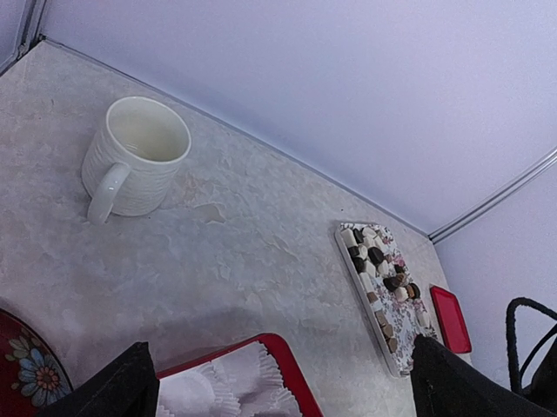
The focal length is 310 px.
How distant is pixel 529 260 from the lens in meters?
0.68

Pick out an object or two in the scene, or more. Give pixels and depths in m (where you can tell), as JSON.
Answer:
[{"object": "flowered tray", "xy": [394, 334], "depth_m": 0.484}, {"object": "white mug", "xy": [135, 156]}, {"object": "red lid", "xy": [451, 317], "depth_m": 0.700}]

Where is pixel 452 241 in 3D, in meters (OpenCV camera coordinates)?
(0.585, 0.108, 0.926)

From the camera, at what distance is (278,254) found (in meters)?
0.42

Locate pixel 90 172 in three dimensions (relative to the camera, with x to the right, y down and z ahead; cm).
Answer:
(-18.5, -3.6, 26.0)

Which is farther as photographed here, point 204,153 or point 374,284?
point 374,284

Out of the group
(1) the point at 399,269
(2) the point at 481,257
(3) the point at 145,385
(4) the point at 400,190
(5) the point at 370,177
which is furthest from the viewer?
(2) the point at 481,257

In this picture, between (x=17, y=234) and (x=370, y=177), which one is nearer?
(x=17, y=234)

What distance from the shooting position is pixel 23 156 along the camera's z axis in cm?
24.0

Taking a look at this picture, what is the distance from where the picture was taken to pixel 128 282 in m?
0.26

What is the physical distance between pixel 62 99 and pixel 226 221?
0.27 metres

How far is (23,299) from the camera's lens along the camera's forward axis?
0.598ft

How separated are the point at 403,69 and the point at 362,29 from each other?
115mm

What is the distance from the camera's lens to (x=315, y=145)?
0.60 metres

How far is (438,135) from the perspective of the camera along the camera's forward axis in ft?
2.00

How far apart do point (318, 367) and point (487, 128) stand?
2.137ft

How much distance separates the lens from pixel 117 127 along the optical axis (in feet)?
0.93

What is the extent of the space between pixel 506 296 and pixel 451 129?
529 mm
